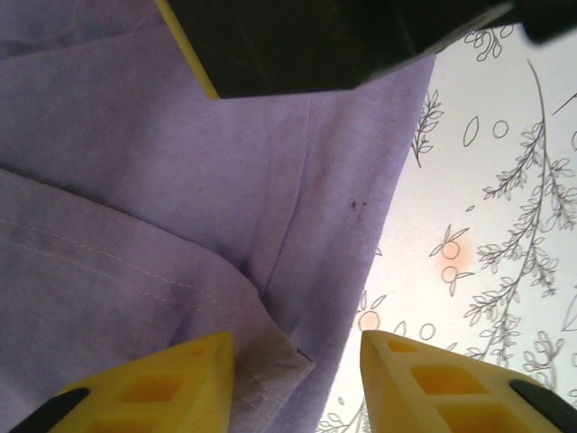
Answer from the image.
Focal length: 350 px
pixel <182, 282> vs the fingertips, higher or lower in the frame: higher
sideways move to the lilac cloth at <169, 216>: left: 41 mm
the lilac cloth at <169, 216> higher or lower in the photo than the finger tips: higher
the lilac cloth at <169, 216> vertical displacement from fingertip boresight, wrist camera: up: 23 mm
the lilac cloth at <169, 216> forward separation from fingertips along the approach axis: 32 mm
